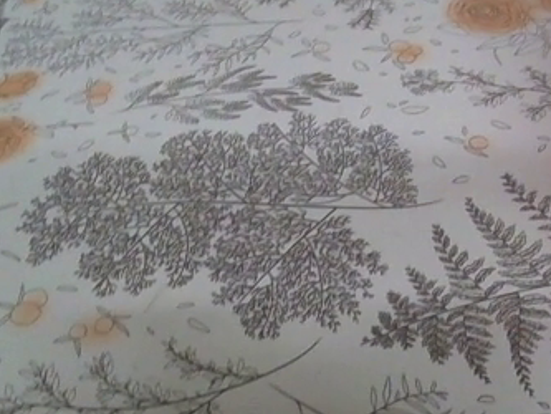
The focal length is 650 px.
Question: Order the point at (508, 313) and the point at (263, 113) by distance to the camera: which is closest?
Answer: The point at (508, 313).

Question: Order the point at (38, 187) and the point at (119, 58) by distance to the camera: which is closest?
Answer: The point at (38, 187).

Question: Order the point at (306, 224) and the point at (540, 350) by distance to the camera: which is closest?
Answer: The point at (540, 350).

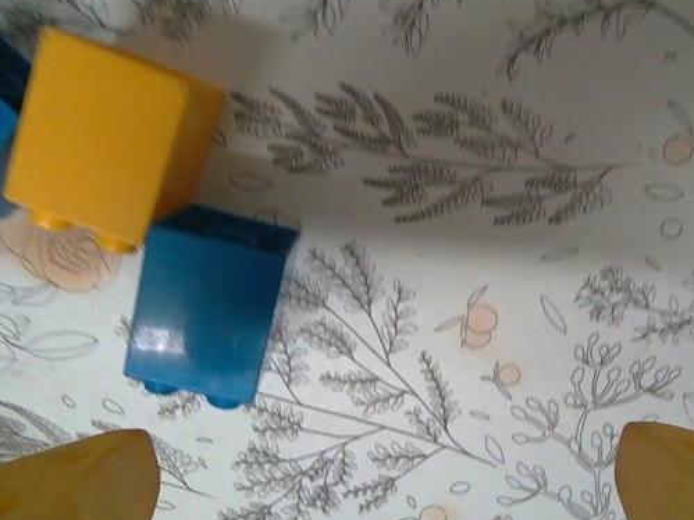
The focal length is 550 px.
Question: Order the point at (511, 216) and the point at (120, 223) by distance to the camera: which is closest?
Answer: The point at (120, 223).

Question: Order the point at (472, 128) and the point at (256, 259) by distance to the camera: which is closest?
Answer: The point at (256, 259).

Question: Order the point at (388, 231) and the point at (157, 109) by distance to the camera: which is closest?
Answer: The point at (157, 109).

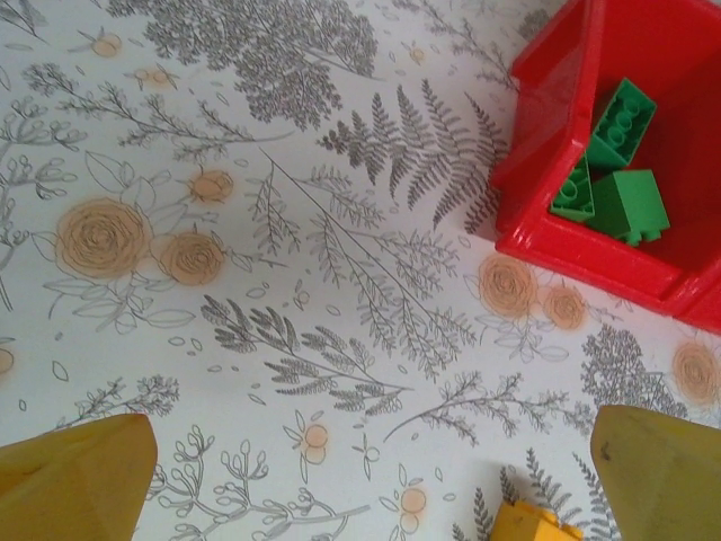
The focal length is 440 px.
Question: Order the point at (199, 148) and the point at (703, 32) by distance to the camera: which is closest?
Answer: The point at (199, 148).

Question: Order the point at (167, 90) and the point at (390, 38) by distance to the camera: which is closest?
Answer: The point at (167, 90).

